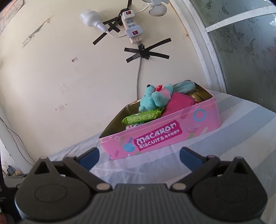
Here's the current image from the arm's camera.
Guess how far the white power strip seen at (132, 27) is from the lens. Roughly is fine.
43 centimetres
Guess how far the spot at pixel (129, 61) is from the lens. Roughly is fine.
54 centimetres
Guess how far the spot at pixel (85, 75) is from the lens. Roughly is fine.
55 centimetres
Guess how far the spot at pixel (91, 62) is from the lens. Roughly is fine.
53 centimetres
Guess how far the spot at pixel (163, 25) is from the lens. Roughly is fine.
49 centimetres
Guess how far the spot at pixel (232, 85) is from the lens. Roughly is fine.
47 centimetres
